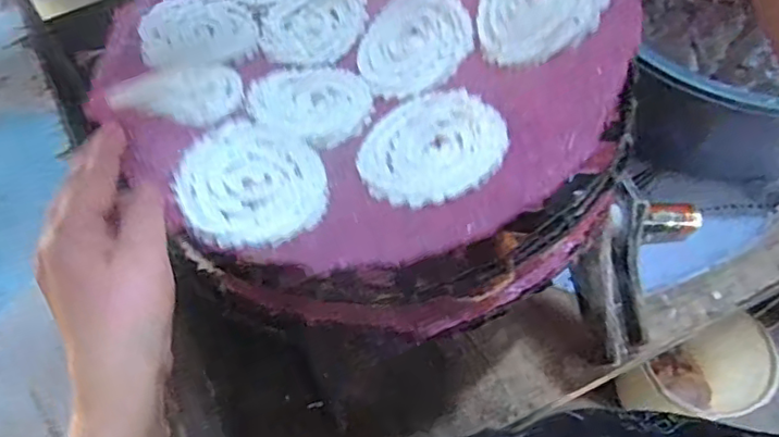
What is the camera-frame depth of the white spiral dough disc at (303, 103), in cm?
38.9
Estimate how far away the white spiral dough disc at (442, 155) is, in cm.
34.7
